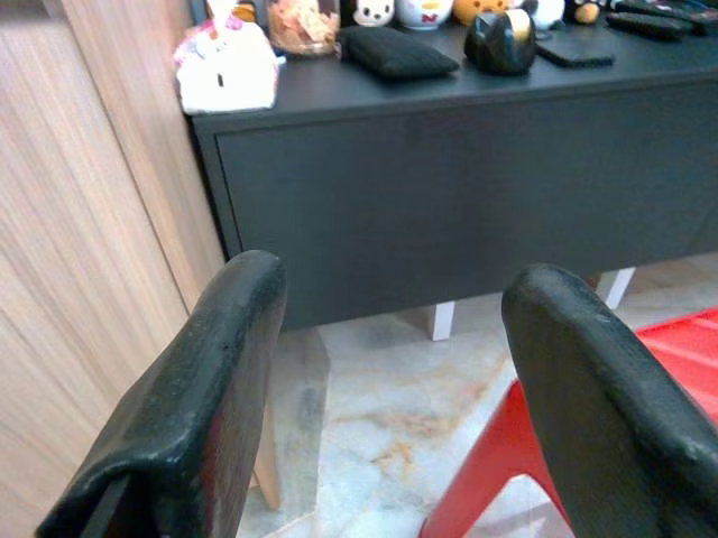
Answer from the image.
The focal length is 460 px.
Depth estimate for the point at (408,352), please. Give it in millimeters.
976 mm
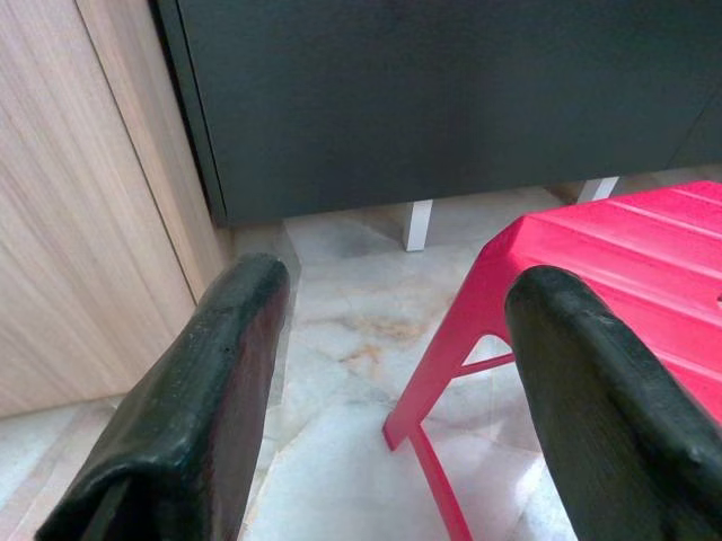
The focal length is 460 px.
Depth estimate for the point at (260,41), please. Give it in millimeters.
497 mm
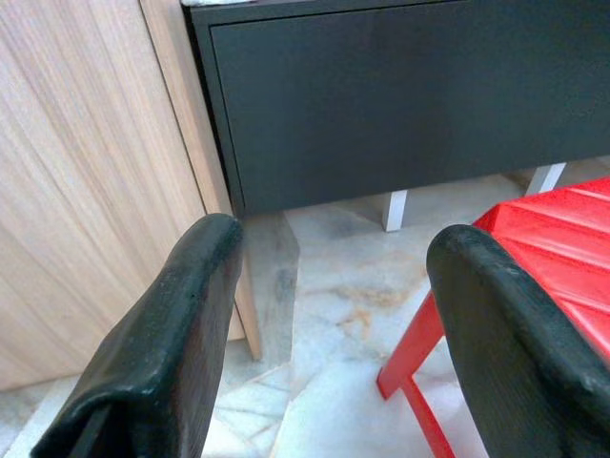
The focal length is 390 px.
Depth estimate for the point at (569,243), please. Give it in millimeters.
355 mm
